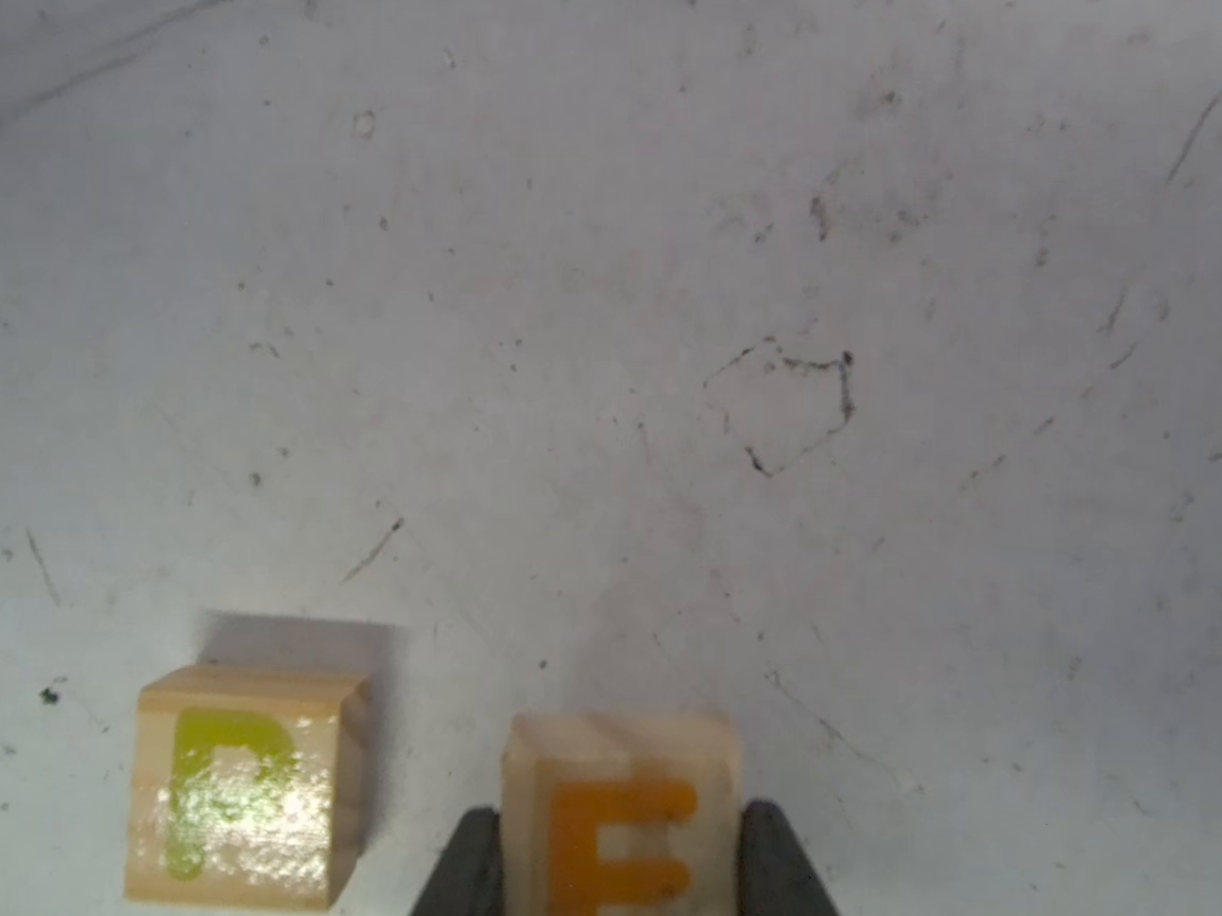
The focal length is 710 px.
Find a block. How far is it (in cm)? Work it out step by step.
Pixel: (617, 787)
Endpoints: (504, 866), (736, 866)
Size in the image = 736 - 504 = 232 px
True size ≈ 2.7 cm
Depth = focal length × true size / size in the image = 710 × 2.7 / 232 = 8.3 cm
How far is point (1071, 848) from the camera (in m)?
0.121
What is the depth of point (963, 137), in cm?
12.5
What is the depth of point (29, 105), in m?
0.122
